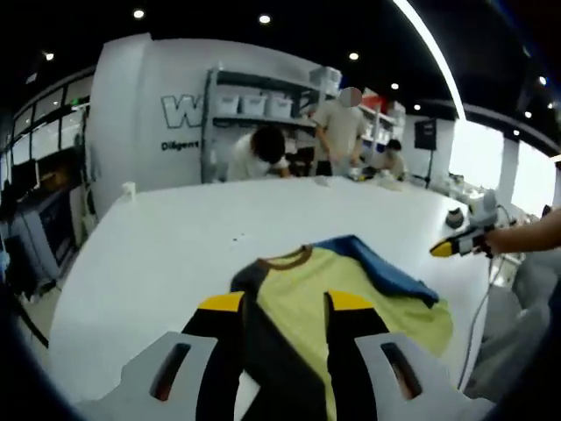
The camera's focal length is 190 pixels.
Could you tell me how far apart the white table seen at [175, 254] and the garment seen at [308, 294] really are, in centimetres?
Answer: 30cm
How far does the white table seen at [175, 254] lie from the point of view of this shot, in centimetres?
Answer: 37cm
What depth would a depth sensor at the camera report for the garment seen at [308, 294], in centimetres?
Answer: 31cm
